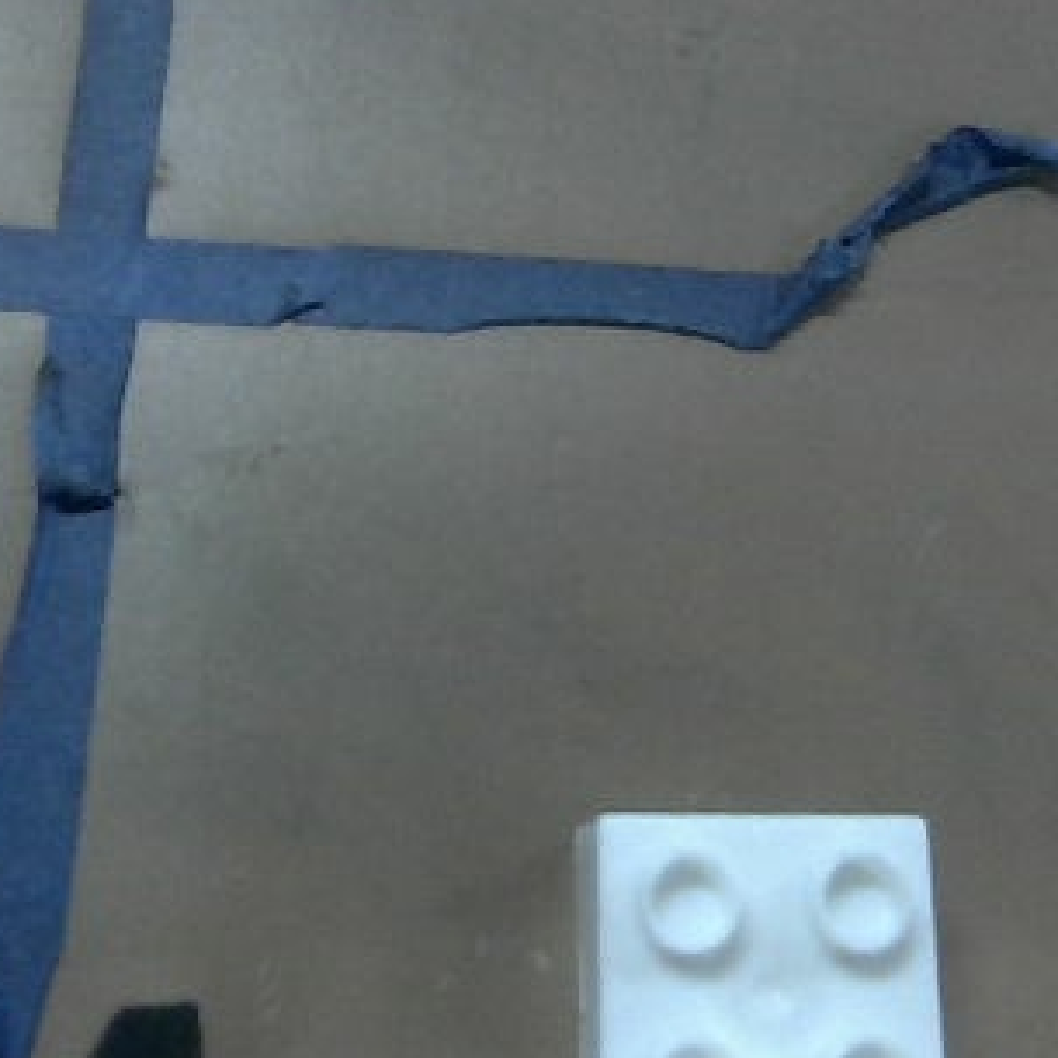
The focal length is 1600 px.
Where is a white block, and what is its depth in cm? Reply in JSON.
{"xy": [761, 1028], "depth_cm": 14.7}
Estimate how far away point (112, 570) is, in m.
0.17
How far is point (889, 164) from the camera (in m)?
0.20
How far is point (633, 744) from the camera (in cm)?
17.4
